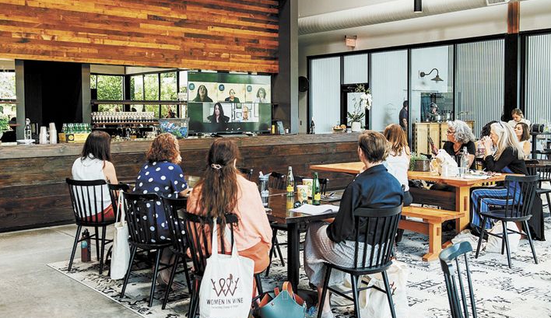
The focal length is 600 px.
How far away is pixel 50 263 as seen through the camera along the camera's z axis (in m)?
5.72

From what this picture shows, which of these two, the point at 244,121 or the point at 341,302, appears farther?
the point at 244,121

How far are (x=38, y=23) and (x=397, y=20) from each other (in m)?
7.11

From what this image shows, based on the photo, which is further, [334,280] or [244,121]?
[244,121]

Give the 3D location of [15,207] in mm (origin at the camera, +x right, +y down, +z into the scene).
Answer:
(-3110, 578, 7120)

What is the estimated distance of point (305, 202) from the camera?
4.78 metres

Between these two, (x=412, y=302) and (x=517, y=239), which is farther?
(x=517, y=239)

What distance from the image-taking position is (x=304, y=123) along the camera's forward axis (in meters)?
16.1

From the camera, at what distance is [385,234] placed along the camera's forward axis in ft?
12.9

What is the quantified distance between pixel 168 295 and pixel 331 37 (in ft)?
37.7

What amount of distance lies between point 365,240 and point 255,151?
5.73m

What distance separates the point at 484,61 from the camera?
39.9 feet

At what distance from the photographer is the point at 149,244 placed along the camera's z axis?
4.57 metres

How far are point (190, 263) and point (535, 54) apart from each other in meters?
8.72

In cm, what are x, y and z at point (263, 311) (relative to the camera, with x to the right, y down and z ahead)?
(-7, 91, 358)

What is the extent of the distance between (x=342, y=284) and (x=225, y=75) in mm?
6811

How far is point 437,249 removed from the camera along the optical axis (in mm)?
5926

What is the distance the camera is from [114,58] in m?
9.09

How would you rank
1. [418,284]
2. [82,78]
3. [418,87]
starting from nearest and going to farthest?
[418,284], [82,78], [418,87]

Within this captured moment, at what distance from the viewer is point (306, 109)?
1596 cm

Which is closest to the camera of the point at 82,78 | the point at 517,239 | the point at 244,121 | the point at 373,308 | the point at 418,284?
the point at 373,308

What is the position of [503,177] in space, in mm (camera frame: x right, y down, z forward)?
(2418, 198, 6391)

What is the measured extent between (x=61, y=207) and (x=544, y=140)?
29.4 feet
